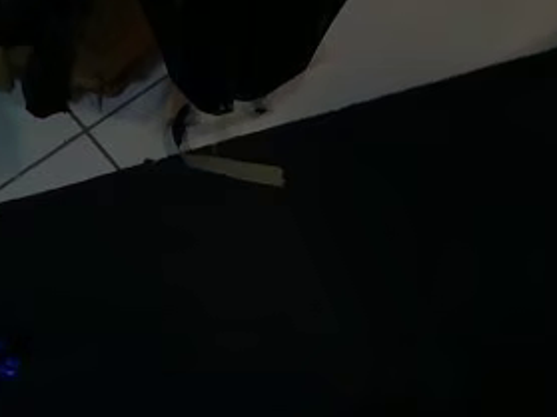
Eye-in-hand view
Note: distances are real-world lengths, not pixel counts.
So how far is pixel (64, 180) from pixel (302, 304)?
9.8 in
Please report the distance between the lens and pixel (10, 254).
27.1 in
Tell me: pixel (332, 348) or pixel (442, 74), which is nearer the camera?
pixel (332, 348)
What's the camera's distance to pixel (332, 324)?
27.5 in
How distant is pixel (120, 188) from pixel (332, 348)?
9.4 in
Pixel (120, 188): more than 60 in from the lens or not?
nope
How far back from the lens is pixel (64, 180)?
28.8 in
